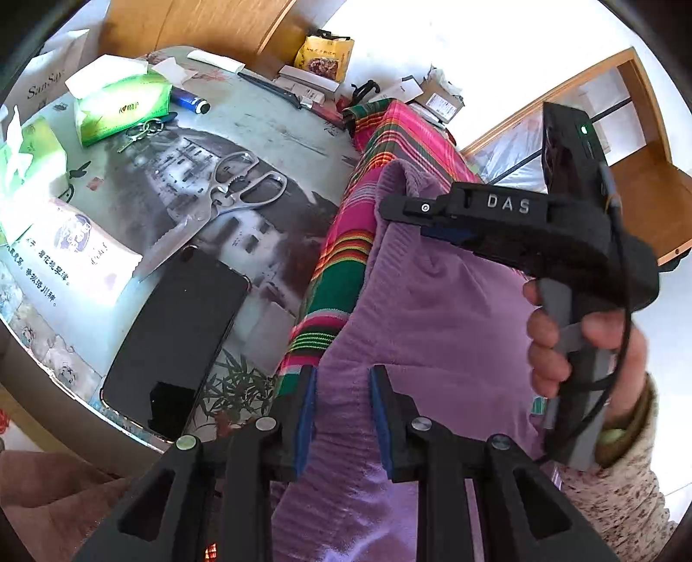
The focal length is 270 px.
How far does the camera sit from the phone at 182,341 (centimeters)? 18.8 cm
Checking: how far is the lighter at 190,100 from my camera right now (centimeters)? 25.0 cm
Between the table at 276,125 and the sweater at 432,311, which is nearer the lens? The sweater
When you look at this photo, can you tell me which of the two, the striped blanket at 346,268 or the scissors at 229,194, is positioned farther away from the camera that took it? The scissors
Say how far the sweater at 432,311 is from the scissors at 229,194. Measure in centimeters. 24.5 cm
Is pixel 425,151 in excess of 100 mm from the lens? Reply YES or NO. YES
